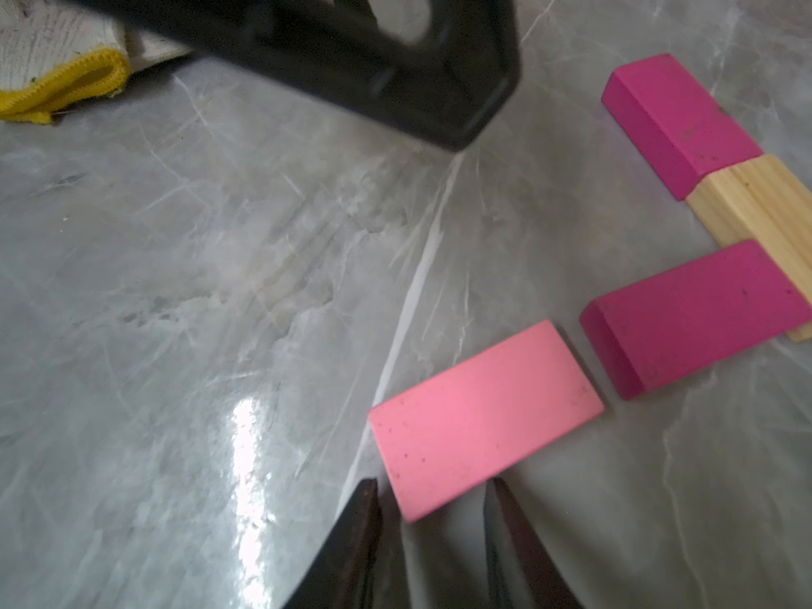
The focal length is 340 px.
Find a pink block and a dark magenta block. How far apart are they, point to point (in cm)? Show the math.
Pink block: pixel (484, 416), depth ~ 9.4 cm
Dark magenta block: pixel (695, 316), depth ~ 10.3 cm
Difference across the image ~ 6.9 cm
Depth difference = 10.3 - 9.4 = 0.9 cm
Total distance = sqrt(difference across the image**2 + depth difference**2) = sqrt(6.9**2 + 0.9**2) = 7.0 cm
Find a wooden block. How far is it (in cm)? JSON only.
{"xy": [795, 247], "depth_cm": 11.1}
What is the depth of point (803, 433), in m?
0.10
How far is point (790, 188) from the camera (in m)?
0.12
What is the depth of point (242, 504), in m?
0.10
